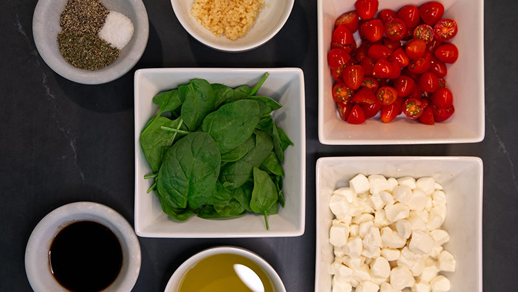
### What's the depth of the small white bowl seen at column 292, row 165 in this frame, in inches? Number only.
21.1

### How far away from the viewer does point column 199, row 99 sit, in inches? Number only.
20.3

### Which of these two is further from the camera: the spinach leaf seen at column 190, row 171, point column 511, row 129?
point column 511, row 129

### What's the range from the camera to point column 228, row 162, in inches? Number only.
20.6

### Let me know the depth of point column 254, row 80. Measure in inches. Number only.
21.0

